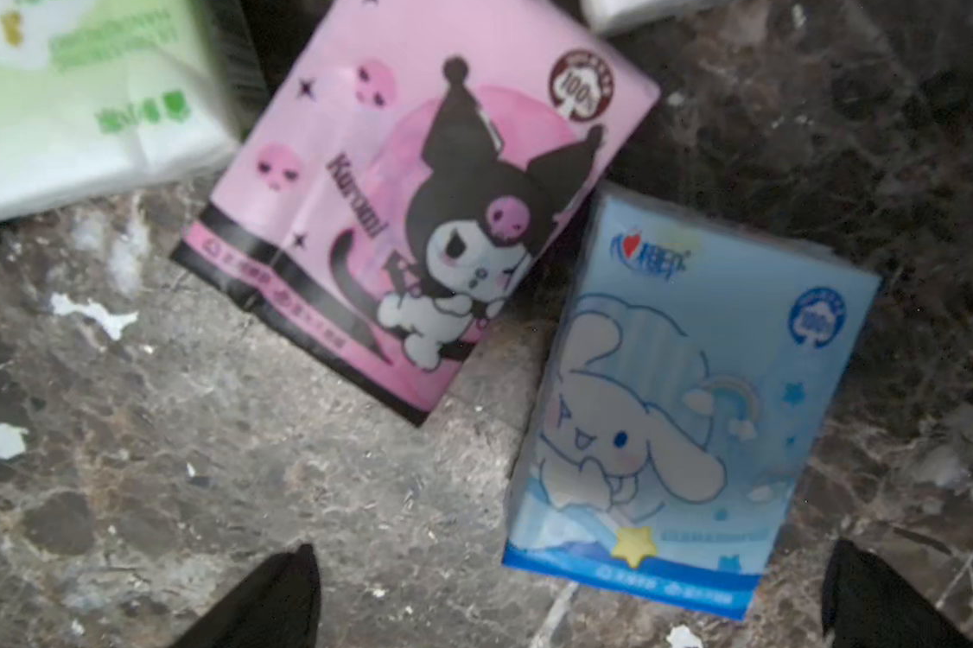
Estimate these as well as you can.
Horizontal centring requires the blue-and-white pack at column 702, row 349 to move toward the left.
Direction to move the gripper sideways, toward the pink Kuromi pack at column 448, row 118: left.
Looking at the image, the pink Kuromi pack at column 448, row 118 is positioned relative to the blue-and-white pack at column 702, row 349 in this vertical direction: up.
